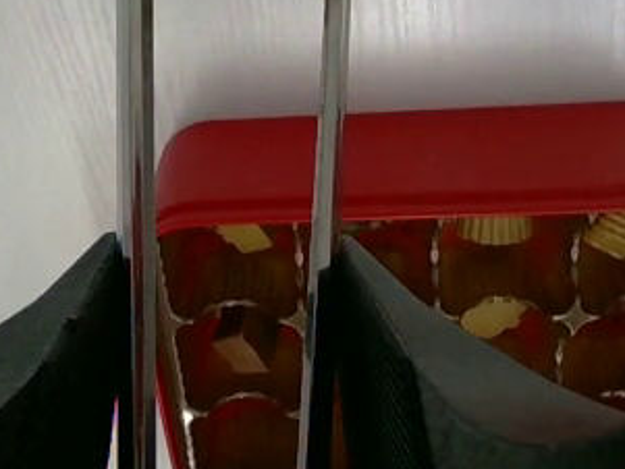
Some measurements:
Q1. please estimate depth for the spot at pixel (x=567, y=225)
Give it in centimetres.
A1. Looks like 26.3 cm.

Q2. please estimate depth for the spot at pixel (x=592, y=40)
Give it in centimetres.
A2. Looks like 26.2 cm.

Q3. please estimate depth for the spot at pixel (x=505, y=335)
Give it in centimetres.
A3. Looks like 28.7 cm.

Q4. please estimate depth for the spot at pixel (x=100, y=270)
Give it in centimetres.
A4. Looks like 12.2 cm.

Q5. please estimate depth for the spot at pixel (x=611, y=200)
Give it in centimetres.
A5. Looks like 23.0 cm.

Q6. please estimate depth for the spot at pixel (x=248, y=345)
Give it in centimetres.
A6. Looks like 28.7 cm.

